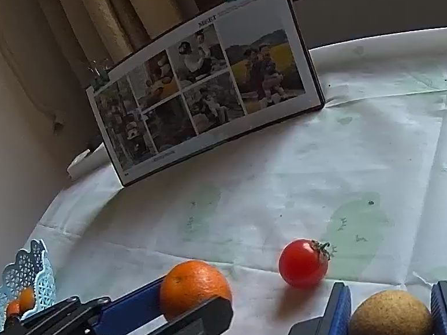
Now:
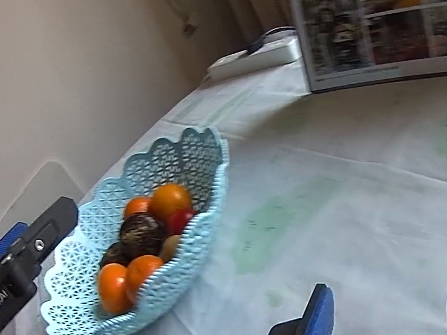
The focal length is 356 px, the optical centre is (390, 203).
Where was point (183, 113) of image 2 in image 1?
[51, 216]
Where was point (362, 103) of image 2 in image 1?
[150, 191]
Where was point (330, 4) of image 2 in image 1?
[117, 108]
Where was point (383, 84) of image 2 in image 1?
[168, 168]
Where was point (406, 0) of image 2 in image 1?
[167, 90]
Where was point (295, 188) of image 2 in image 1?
[98, 278]
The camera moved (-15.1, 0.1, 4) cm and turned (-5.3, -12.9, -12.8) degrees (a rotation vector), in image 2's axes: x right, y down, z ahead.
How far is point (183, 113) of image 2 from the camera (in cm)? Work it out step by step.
In image 1: (51, 216)
Lens distortion: too large to triangulate
Depth ~ 48.8 cm
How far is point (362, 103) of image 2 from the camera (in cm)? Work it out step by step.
In image 1: (150, 191)
Lens distortion: too large to triangulate
Depth ~ 34.1 cm
